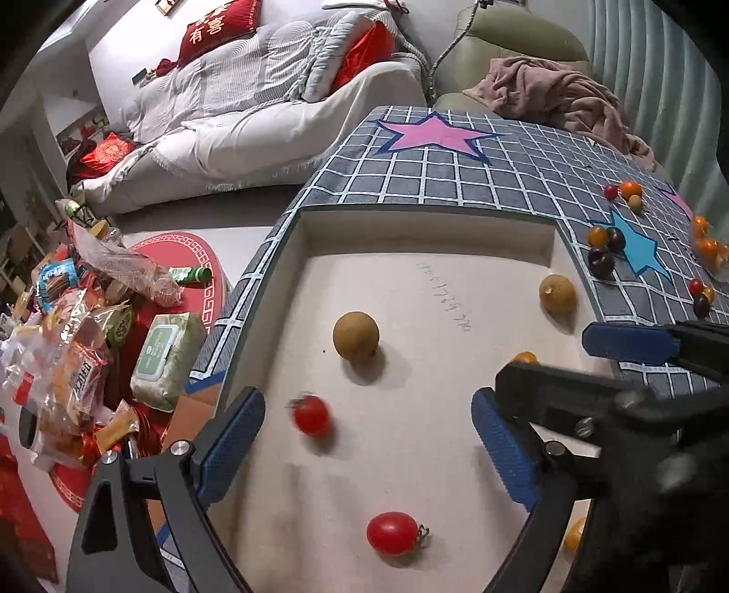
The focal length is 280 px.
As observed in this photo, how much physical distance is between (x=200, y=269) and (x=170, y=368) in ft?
0.798

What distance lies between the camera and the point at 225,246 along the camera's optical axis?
1.142 m

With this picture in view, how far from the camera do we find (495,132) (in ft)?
1.252

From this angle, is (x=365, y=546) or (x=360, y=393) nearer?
(x=365, y=546)

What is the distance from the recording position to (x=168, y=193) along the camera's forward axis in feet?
3.895

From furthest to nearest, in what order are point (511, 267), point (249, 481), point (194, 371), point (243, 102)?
point (243, 102), point (511, 267), point (194, 371), point (249, 481)

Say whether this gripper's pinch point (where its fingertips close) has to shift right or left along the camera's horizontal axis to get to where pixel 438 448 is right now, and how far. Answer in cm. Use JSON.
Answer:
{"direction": "right", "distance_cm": 3.6}

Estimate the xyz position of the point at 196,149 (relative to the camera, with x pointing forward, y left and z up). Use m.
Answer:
(0.962, 0.795, 0.752)

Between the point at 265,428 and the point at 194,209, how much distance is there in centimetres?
169.6

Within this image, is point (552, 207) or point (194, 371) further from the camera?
point (552, 207)

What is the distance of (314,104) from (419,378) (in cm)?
107.3

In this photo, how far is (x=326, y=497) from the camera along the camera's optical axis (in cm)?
11.8

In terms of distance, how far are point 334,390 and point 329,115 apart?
3.135 feet

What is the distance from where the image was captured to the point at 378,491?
118mm

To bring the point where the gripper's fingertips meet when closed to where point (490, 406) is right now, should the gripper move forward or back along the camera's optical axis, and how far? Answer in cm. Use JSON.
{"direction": "back", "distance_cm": 3.9}

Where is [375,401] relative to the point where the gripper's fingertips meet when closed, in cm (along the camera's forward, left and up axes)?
(1.6, -0.4, -1.3)

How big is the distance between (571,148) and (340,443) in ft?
1.978

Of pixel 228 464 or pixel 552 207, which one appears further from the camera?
pixel 552 207

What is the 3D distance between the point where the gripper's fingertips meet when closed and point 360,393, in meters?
0.022

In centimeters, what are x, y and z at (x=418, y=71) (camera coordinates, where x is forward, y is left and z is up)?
(69.6, -17.3, 82.8)

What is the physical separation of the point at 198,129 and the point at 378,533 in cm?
162.0

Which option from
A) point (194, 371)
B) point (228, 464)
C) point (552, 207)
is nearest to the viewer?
point (228, 464)

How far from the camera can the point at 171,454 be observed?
0.064m

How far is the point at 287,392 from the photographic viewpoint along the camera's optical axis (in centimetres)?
15.3

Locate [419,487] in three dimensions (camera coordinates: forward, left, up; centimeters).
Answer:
(11.7, -2.6, -8.6)

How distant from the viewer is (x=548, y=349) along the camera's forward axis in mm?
153

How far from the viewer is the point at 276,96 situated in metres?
1.116
